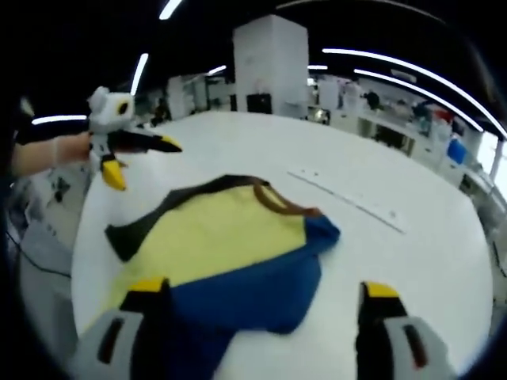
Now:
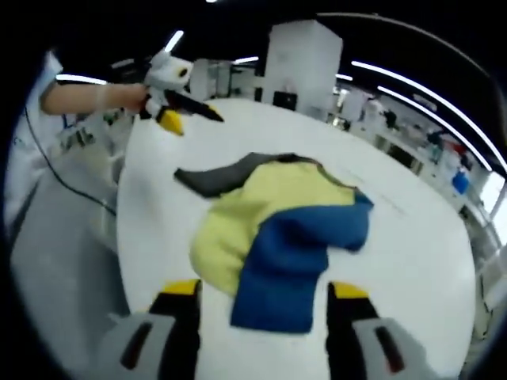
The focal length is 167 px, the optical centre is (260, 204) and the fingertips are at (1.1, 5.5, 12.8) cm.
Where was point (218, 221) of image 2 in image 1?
[119, 294]
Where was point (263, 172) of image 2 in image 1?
[172, 221]
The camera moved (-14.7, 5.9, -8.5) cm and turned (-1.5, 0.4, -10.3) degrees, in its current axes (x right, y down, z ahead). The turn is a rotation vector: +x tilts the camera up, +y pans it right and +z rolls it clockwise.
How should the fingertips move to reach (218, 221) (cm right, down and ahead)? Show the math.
Same point in image 1: (119, 294)
Lens distortion: too large to triangulate
Depth ≈ 21.7 cm
Right of the camera ≈ -5.7 cm
Down from the camera ≈ 2.3 cm
Offset = (right, down, depth) − fingertips = (-5.7, 2.3, 21.7) − (1.1, 5.5, 12.8) = (-6.8, -3.2, 8.9) cm
Would the fingertips close on that exact spot? no
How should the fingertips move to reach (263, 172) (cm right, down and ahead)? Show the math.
Same point in image 1: (172, 221)
Lens distortion: too large to triangulate
Depth ≈ 29.8 cm
Right of the camera = (x − centre x) × depth ÷ focal length = (263 − 260) × 29.8 ÷ 167 = 0.5 cm
Down from the camera = (y − centre y) × depth ÷ focal length = (172 − 204) × 29.8 ÷ 167 = -5.7 cm
Offset = (right, down, depth) − fingertips = (0.5, -5.7, 29.8) − (1.1, 5.5, 12.8) = (-0.6, -11.2, 17.0) cm
Would the fingertips close on that exact spot? no
